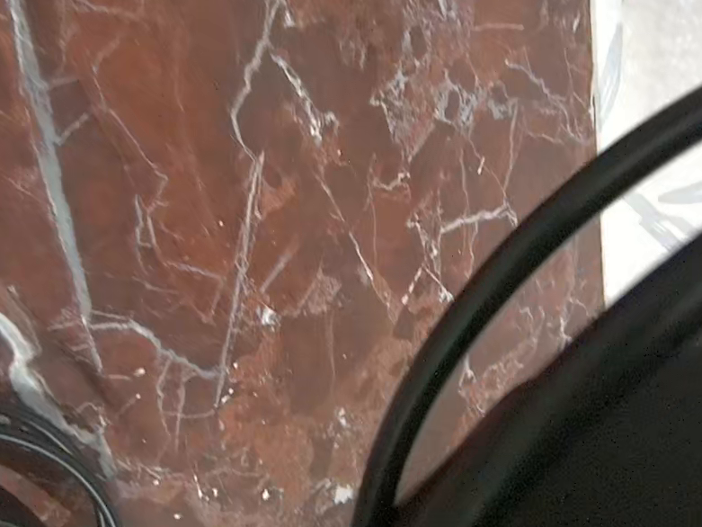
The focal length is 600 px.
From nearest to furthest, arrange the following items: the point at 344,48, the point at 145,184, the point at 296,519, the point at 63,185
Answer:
the point at 63,185, the point at 145,184, the point at 344,48, the point at 296,519

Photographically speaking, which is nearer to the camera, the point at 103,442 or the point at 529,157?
the point at 103,442

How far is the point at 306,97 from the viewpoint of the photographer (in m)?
0.341

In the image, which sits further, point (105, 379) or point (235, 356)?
point (235, 356)

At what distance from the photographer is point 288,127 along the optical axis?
339 mm

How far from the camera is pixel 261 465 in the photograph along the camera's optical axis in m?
0.399

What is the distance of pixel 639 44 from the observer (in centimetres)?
53.0

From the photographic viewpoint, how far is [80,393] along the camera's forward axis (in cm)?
30.3

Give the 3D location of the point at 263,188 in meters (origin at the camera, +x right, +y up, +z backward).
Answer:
(-0.048, 0.039, -0.339)

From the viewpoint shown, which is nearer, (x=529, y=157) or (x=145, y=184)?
(x=145, y=184)

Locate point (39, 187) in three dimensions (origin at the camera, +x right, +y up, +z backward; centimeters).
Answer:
(-13.4, 3.0, -26.5)

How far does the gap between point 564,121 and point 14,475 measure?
46.6 cm

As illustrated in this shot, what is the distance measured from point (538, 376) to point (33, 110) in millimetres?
253

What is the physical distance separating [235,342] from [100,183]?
118mm

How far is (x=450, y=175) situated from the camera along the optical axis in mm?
443

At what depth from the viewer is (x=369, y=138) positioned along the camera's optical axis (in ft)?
1.252

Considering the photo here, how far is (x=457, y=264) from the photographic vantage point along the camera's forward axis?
1.577ft

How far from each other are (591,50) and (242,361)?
0.389 metres

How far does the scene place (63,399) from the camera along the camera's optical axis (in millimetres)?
299

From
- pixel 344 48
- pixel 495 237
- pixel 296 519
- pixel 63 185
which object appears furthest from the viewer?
pixel 495 237

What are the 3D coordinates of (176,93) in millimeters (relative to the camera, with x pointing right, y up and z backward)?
(-83, 76, -293)

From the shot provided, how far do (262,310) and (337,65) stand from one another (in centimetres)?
14.1

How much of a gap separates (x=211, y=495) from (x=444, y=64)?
302 millimetres
